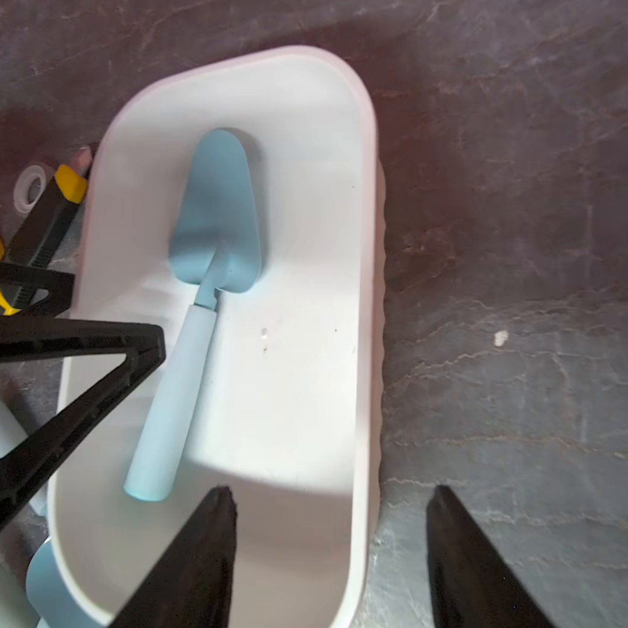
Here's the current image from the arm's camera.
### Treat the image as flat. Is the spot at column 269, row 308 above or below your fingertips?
above

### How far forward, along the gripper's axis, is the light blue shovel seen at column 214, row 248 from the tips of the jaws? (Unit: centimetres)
16.3 centimetres

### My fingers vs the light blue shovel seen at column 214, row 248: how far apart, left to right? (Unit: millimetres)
68 millimetres to the left

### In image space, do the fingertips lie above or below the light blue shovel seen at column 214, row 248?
below

